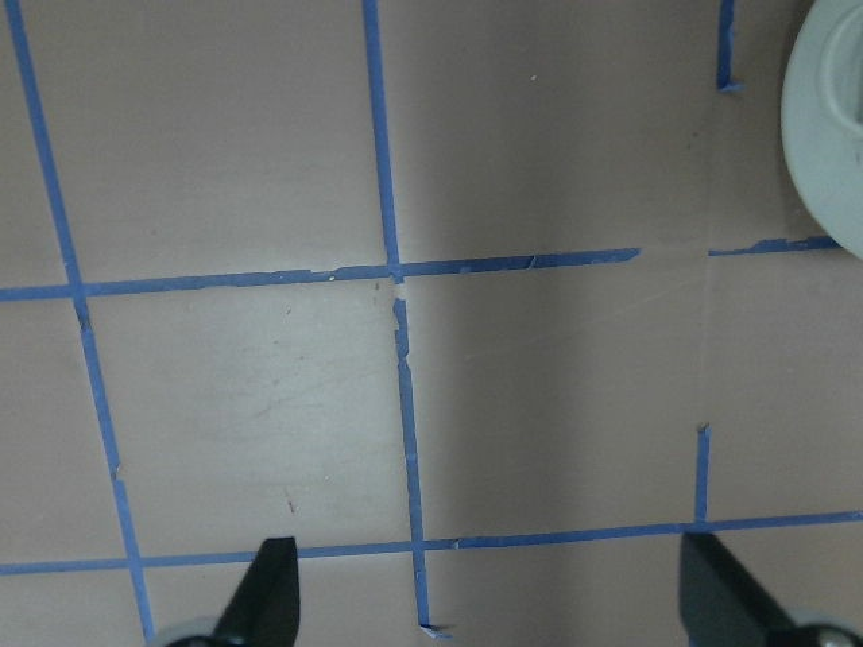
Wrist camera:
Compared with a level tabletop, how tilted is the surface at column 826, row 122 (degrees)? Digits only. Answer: 12
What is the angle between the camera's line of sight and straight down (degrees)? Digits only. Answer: 16
